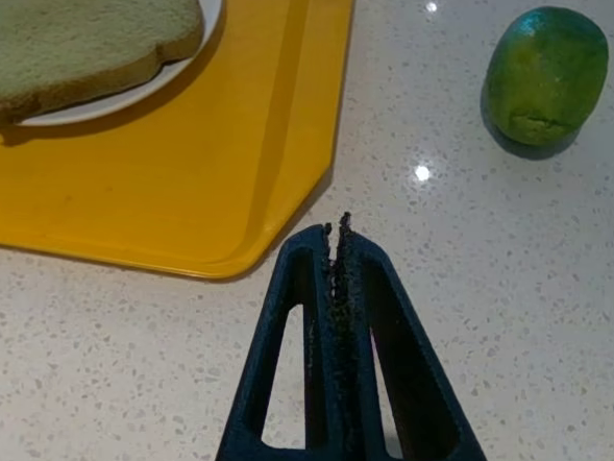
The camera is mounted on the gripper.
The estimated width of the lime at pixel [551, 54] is 57 millimetres.
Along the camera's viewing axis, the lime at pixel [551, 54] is 328 millimetres out.
